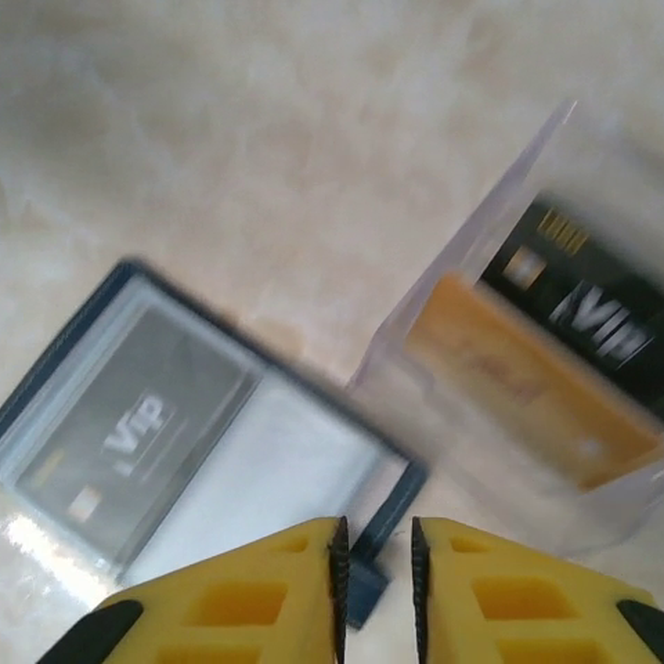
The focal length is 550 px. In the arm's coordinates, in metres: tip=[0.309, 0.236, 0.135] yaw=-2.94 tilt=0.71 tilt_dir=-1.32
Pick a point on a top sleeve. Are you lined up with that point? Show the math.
Top sleeve: at (129, 421)
Where the gripper would land if lowered straight down: (392, 509)
Error right in the picture ≈ -0.102 m
Error up in the picture ≈ 0.032 m
Picture right, in the arm's axes = (cos(yaw), sin(yaw)) = (cos(-2.94), sin(-2.94)) = (-0.980, -0.200)
Picture up, in the arm's axes = (-sin(yaw), cos(yaw)) = (0.200, -0.980)
Move = error right · picture right + error up · picture up = -0.102 · (-0.980, -0.200) + 0.032 · (0.200, -0.980) = (0.106, -0.011) m
Goal = tip + move = (0.309, 0.236) + (0.106, -0.011) = (0.415, 0.225) m
Length of the move = √(0.106² + (-0.011)²) = 0.107 m
Lined up (within 0.02 m)? 0.107 ≥ 0.02, so no
